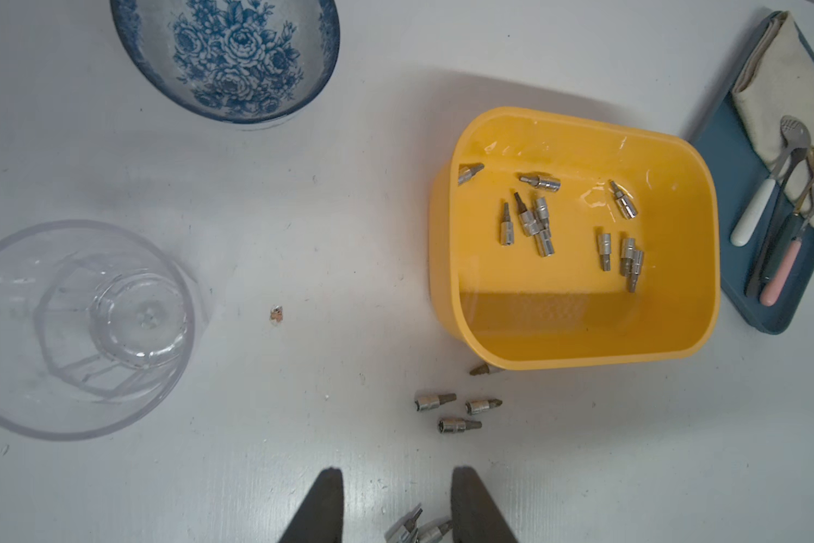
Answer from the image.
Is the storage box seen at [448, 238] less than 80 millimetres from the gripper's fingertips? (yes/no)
No

